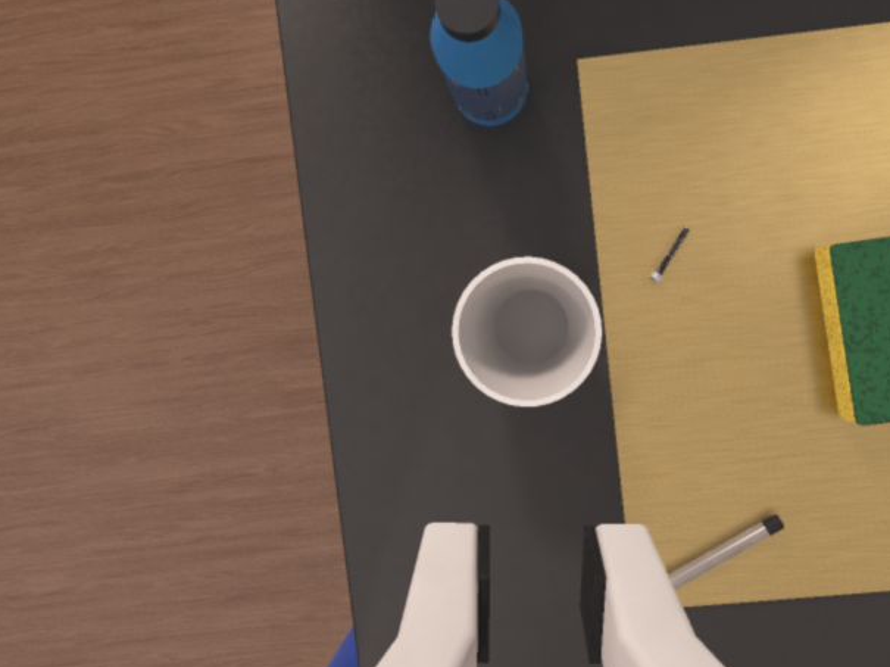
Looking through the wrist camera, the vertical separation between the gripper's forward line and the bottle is 3 in up.
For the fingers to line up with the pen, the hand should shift 5 in to the right.
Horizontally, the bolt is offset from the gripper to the right.
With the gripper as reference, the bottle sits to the left.
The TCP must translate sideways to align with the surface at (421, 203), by 2 in to the left.
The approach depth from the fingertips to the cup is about 15 in.
